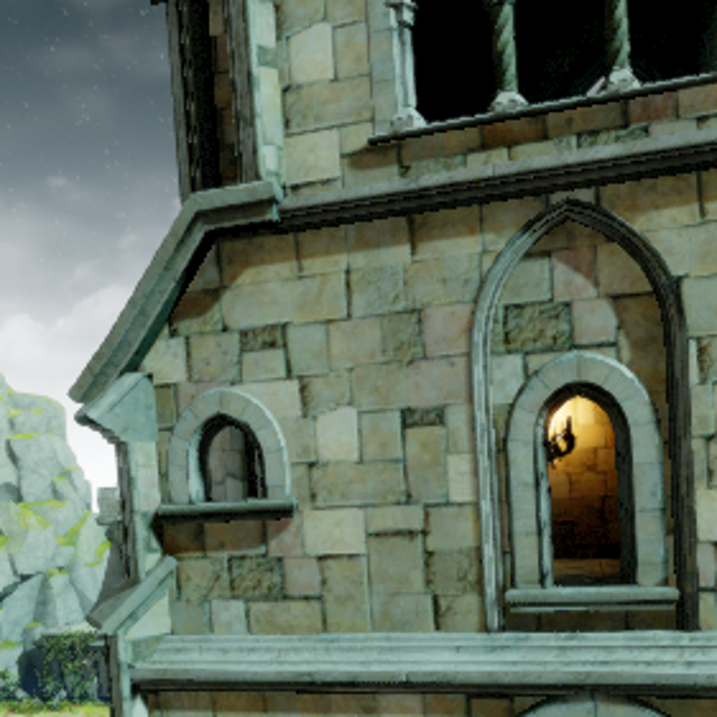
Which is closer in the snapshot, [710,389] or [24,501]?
[710,389]

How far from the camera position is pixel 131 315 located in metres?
8.36

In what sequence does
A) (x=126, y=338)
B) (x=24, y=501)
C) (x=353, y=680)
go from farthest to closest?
(x=24, y=501) > (x=126, y=338) > (x=353, y=680)

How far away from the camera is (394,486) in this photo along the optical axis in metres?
7.86

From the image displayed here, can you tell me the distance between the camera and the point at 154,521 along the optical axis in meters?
8.38

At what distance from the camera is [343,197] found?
8108mm

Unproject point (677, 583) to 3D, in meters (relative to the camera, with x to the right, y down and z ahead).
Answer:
(2.85, 2.03, 7.15)

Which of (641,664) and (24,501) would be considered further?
(24,501)

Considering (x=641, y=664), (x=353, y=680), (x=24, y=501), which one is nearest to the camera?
(x=641, y=664)

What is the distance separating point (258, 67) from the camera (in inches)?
334

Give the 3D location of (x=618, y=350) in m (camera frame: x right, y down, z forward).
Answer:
(2.34, -0.01, 7.58)

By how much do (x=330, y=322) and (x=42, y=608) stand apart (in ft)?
149

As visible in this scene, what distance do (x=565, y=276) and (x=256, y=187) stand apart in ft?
9.88

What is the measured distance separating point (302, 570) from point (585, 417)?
9055 millimetres

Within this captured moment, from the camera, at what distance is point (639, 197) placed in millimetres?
7612

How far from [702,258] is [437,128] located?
2.64 m

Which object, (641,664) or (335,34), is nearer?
(641,664)

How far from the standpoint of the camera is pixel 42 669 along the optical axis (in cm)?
4582

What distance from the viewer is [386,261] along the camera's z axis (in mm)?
8114

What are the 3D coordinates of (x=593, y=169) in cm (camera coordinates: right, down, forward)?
(204, -157, 765)

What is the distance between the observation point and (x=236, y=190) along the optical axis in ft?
26.9

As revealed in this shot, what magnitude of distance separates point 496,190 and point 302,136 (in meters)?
1.99

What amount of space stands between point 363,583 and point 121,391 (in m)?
3.14
